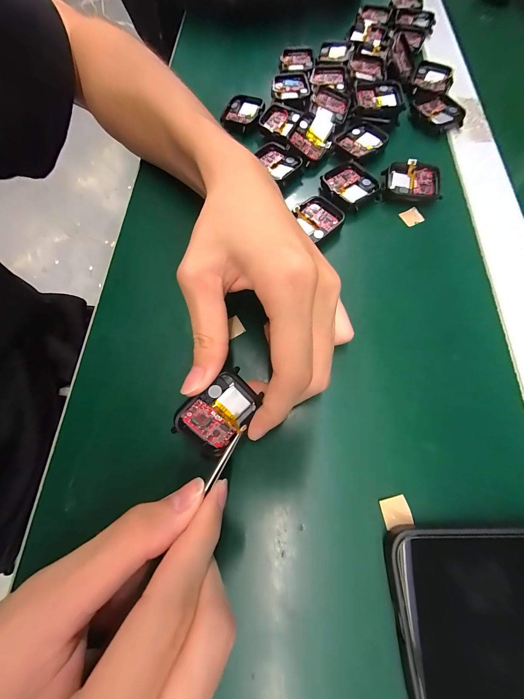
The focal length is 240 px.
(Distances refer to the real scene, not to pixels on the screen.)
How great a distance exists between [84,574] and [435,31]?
55.1 cm

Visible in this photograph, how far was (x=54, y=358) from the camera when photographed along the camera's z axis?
0.310 m

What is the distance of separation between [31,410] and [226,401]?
31.0 cm

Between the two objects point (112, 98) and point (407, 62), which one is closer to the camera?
point (112, 98)

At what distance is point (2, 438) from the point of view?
10.79 inches

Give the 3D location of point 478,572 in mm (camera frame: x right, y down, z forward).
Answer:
(105, 108, 117)

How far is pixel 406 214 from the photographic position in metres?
0.201

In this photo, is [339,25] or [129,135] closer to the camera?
[129,135]

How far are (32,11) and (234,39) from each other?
252 millimetres

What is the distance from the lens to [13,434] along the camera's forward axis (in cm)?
28.3

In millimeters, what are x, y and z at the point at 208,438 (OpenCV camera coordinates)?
(-30, 50, 136)

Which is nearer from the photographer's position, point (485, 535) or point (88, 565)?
point (88, 565)

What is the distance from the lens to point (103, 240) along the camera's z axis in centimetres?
114.6

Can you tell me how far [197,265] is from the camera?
12.4cm

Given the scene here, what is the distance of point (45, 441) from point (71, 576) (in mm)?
326

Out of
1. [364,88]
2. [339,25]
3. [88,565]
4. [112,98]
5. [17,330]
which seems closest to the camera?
[88,565]

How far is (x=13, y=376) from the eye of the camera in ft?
0.887

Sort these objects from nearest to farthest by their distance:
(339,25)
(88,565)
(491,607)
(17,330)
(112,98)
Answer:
(88,565) → (491,607) → (112,98) → (17,330) → (339,25)

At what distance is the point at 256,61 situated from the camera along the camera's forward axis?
1.083 ft

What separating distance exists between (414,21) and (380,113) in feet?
0.612

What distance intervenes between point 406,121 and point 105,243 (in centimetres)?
130.5

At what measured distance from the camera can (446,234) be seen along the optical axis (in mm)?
195

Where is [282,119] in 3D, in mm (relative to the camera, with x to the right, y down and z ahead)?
(20, -223, 235)
